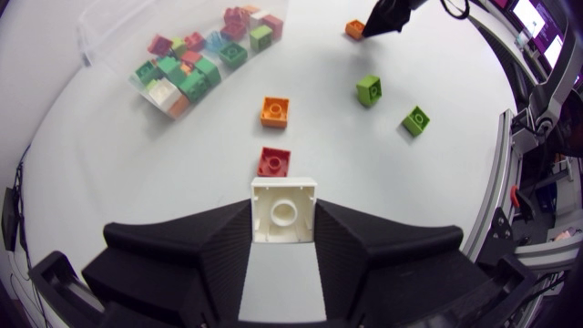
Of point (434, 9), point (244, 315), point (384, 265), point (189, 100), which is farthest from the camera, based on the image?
point (434, 9)

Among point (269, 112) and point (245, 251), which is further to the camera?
point (269, 112)

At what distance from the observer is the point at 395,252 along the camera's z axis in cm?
3.7

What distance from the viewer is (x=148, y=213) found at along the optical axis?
0.216 metres

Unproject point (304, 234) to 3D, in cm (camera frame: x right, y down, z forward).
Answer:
(1.1, 4.5, 10.0)

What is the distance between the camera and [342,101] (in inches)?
10.72

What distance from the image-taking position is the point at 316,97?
273 mm

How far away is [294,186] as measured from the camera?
101mm

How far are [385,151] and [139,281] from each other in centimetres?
27.4

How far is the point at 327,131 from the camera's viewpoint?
0.839ft

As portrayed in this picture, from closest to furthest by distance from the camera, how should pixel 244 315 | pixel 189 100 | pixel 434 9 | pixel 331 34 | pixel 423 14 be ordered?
pixel 244 315 < pixel 189 100 < pixel 331 34 < pixel 423 14 < pixel 434 9

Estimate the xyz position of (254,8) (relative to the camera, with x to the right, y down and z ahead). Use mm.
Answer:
(-35, -172, 210)

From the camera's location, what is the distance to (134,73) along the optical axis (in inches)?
5.82

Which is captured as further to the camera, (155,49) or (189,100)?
(189,100)

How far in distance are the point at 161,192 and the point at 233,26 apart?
0.223 m

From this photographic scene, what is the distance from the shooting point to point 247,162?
24.1 cm

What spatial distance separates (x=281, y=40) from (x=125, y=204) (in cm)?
35.1

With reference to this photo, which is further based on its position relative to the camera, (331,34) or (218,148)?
(331,34)

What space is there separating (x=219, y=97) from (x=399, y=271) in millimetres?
281

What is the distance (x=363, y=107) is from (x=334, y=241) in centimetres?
24.2

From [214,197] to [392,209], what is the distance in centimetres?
21.5

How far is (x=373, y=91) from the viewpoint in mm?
258

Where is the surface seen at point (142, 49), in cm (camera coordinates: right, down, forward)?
(-12.5, -8.8, 13.7)
